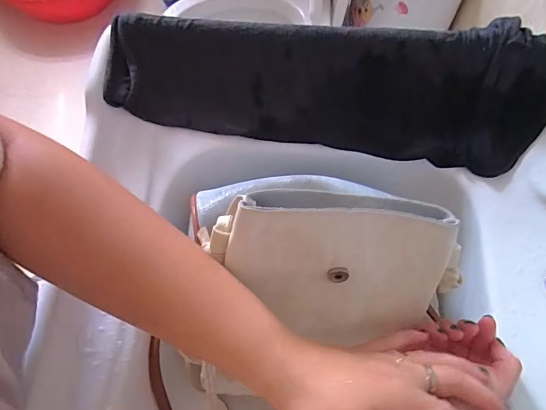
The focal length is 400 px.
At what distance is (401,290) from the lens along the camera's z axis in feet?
0.92

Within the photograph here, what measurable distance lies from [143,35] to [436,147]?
0.28 metres

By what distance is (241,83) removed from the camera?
373 millimetres

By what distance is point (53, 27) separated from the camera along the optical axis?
5.369ft

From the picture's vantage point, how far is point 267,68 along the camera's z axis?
367 millimetres

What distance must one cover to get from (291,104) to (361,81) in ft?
0.21

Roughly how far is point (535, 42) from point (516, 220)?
152 mm

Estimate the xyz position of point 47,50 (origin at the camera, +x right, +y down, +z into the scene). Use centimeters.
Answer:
(-90.9, -61.9, 169.2)

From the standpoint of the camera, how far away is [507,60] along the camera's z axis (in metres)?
0.34

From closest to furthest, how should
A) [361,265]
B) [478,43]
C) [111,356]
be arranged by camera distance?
[361,265] < [111,356] < [478,43]

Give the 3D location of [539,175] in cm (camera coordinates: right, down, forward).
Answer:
(23.1, -2.5, 33.8)

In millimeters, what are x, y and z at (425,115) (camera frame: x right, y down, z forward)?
(138, -80, 361)

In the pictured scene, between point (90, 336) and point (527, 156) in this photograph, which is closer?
point (90, 336)

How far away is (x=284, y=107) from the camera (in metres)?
0.37

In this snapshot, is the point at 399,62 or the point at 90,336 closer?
the point at 90,336

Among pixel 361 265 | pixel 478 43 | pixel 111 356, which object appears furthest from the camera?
pixel 478 43

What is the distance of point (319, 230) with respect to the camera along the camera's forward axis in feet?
0.81

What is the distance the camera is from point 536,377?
11.31 inches

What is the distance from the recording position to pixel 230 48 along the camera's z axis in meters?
0.37

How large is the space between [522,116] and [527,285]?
0.15 m

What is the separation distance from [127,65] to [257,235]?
8.61 inches

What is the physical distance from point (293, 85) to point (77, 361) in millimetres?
287
